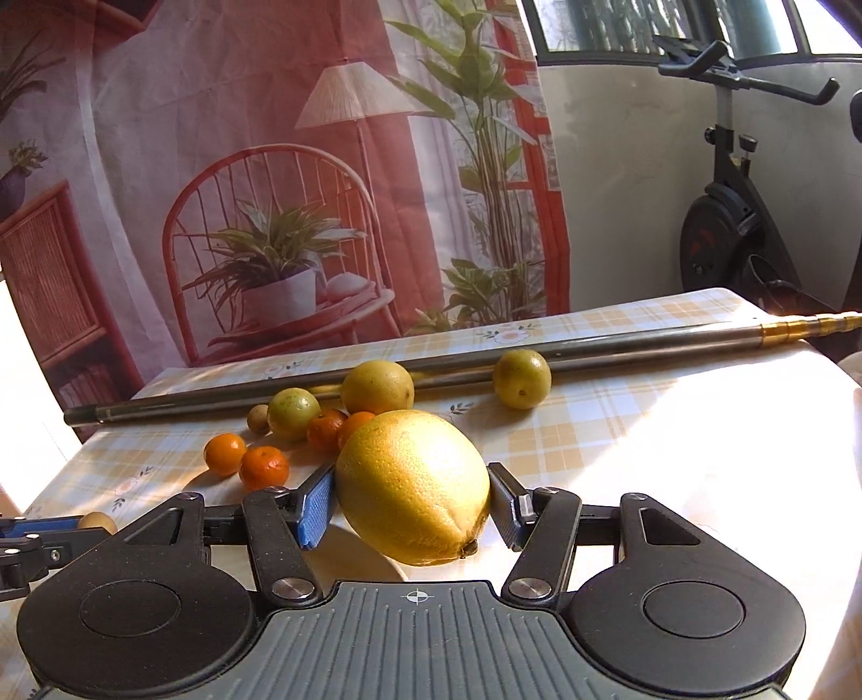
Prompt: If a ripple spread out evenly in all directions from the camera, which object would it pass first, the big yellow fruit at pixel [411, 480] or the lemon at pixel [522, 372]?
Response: The big yellow fruit

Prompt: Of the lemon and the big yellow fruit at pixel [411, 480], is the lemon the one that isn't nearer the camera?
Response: Yes

